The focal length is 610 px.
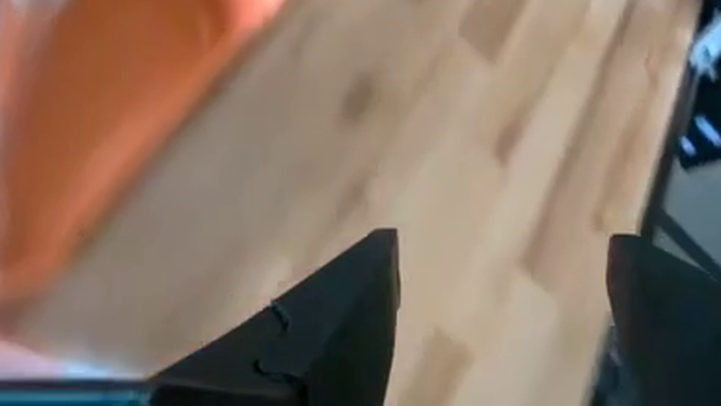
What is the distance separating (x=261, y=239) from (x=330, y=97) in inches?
3.88

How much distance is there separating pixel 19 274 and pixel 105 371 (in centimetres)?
6.1

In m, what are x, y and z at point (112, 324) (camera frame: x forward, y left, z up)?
(0.299, 0.112, -0.055)

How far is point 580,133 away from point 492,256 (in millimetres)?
148

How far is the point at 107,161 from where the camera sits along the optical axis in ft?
0.982

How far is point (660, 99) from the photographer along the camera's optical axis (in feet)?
1.777

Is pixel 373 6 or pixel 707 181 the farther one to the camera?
pixel 707 181

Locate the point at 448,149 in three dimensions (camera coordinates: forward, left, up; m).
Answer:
(0.410, -0.061, 0.037)

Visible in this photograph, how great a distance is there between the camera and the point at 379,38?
403 mm

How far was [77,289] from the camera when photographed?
29.5 centimetres

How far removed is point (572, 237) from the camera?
447mm

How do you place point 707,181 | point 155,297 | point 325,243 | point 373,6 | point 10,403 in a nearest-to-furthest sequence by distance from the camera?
point 10,403 → point 155,297 → point 325,243 → point 373,6 → point 707,181

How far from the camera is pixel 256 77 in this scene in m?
0.356

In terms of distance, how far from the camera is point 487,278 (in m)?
0.402

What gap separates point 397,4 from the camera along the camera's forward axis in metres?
0.417

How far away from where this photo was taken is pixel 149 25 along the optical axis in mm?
322

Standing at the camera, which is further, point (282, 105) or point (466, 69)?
point (466, 69)

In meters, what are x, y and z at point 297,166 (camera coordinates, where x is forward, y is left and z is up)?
(0.356, 0.035, 0.021)

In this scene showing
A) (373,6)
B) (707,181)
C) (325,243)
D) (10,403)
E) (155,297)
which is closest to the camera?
(10,403)

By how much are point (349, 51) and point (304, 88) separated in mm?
44

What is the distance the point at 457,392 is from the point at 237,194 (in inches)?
6.97

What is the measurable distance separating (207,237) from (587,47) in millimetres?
365

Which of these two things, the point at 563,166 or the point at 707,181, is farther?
the point at 707,181
